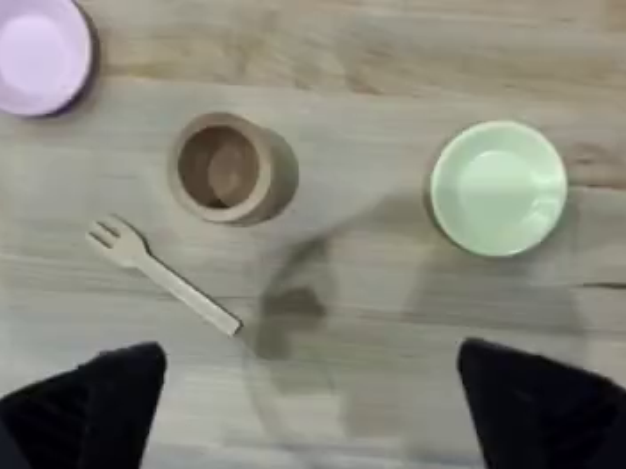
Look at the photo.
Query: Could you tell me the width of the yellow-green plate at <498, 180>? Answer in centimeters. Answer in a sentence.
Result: The yellow-green plate at <498, 180> has a width of 8.1 centimeters.
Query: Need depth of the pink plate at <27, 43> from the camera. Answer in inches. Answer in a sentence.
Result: The pink plate at <27, 43> has a depth from the camera of 15.7 inches.
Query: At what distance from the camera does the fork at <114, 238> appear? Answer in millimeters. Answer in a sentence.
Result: Seen from the camera, the fork at <114, 238> lies at a depth of 414 millimeters.
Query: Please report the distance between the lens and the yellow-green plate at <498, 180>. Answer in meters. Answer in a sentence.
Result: The distance between the lens and the yellow-green plate at <498, 180> is 0.392 meters.
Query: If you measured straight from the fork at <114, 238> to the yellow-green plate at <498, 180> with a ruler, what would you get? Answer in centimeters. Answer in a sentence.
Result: The distance of the fork at <114, 238> from the yellow-green plate at <498, 180> is about 24.1 centimeters.
